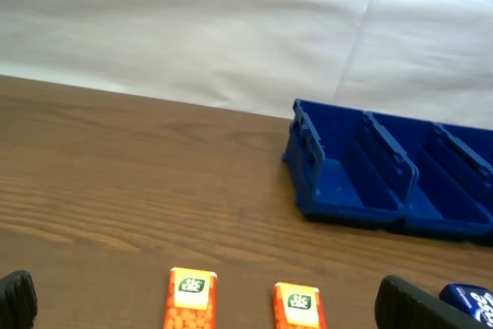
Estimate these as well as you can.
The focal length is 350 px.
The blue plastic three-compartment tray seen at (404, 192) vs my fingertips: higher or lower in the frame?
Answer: higher
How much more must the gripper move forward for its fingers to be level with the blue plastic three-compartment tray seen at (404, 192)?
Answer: 25.4 cm
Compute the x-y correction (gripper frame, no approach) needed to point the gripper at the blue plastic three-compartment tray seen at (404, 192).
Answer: 19.6 cm to the right / 11.2 cm down
